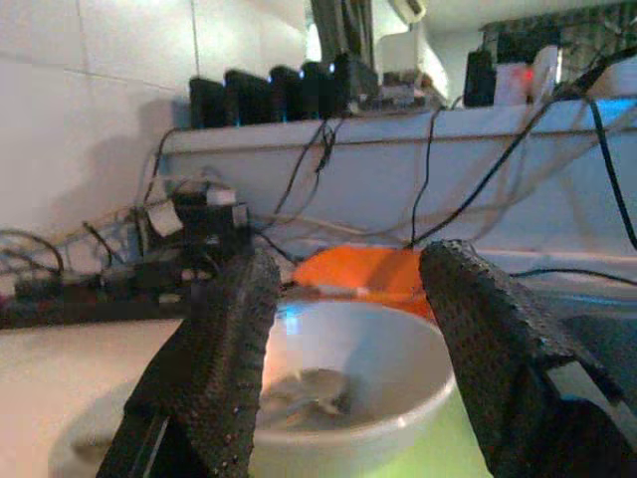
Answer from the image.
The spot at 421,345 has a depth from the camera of 24.2 cm.
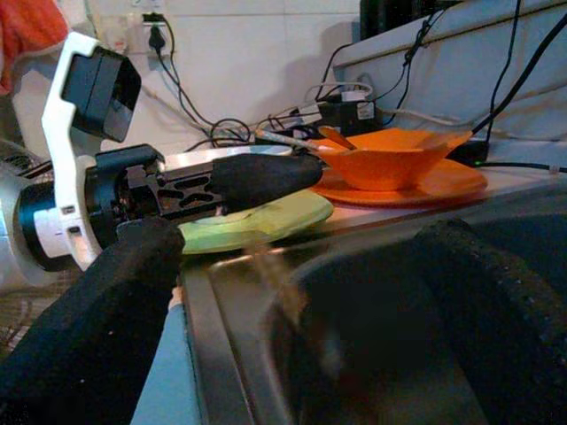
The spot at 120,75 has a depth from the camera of 16.6 cm.
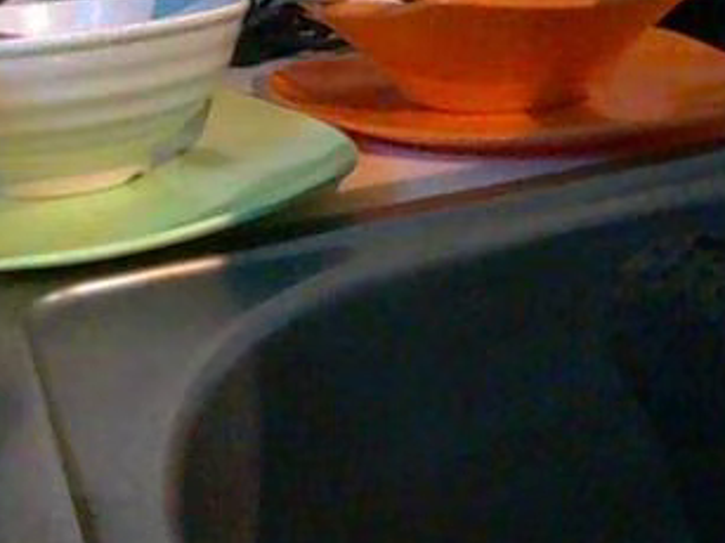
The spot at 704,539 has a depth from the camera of 9.4 cm.
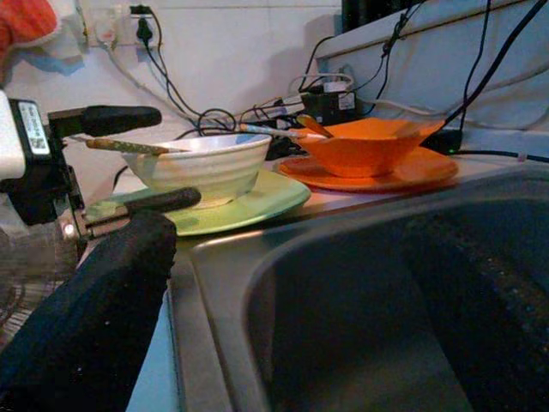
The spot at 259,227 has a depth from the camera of 29.8 cm.
